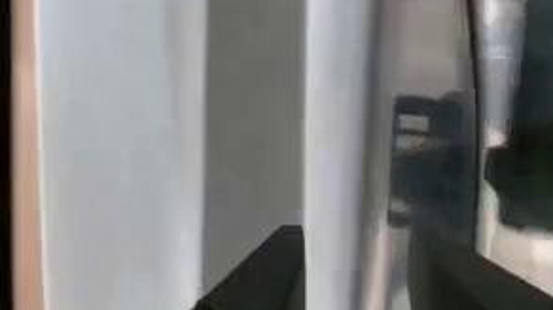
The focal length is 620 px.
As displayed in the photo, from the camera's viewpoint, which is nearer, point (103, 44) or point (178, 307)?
point (103, 44)

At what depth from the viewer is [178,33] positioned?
173 mm

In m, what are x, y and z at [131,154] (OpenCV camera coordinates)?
(-0.039, 0.000, 0.167)

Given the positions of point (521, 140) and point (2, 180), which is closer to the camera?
point (521, 140)

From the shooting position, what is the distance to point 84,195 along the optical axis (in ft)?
0.514

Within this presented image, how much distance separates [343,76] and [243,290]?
0.075 metres

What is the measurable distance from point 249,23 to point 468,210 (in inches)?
3.00

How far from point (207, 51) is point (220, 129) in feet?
0.073

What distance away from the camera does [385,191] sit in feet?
0.495

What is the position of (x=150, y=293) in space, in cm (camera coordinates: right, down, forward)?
(-3.6, 4.0, 18.0)

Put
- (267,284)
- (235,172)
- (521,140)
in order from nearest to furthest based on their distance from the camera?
(267,284) → (521,140) → (235,172)

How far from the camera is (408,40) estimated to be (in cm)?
14.3

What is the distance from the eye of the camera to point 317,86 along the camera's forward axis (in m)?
0.139

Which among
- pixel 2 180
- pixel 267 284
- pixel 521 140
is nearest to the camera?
pixel 267 284

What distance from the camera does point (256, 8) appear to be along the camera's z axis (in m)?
0.167

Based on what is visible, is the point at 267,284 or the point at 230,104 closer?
the point at 267,284

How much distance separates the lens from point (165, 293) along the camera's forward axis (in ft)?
0.605

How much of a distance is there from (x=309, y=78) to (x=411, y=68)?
0.081 feet

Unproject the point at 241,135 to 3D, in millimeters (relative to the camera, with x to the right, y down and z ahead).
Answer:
(-10, -6, 175)

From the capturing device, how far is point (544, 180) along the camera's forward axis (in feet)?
0.419

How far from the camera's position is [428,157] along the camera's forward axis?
0.145 m
